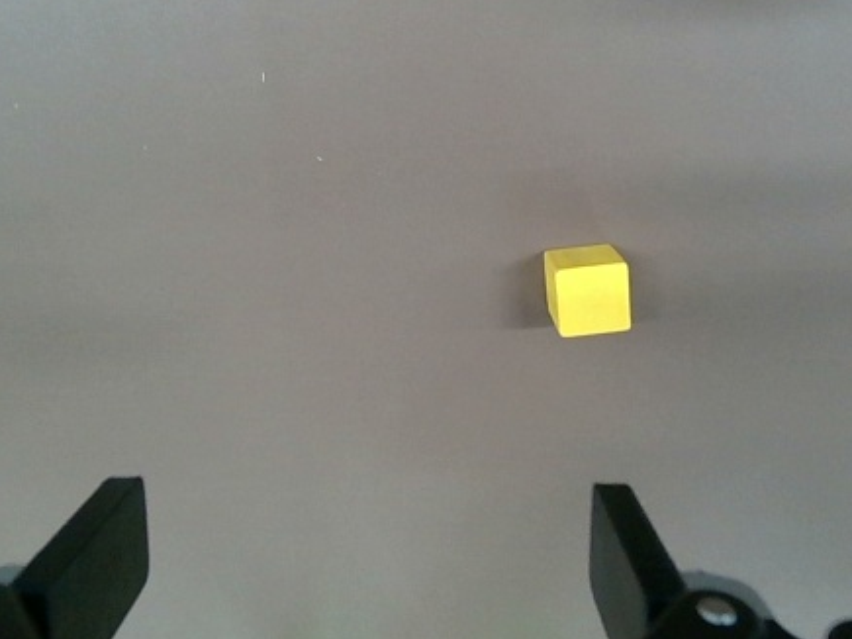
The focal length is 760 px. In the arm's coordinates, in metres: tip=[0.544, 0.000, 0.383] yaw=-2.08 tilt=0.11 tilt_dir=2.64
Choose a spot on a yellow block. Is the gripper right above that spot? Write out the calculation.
Yellow block: pixel (588, 277)
Where the gripper would land: (404, 187)
Gap right in the image: about 0.123 m
Gap up in the image: about -0.055 m
Image right, in the arm's axes = (cos(yaw), sin(yaw)) = (cos(-2.08), sin(-2.08)) = (-0.487, -0.873)
Image up, in the arm's axes = (-sin(yaw), cos(yaw)) = (0.873, -0.487)
Move = gap right * image right + gap up * image up = 0.123 * (-0.487, -0.873) + (-0.055) * (0.873, -0.487) = (-0.108, -0.081) m
Goal = tip + move = (0.544, 0.000) + (-0.108, -0.081) = (0.436, -0.081) m
Length of the move = sqrt((-0.108)^2 + (-0.081)^2) = 0.135 m
Lined up (within 0.02 m)? 0.135 >= 0.02, so no
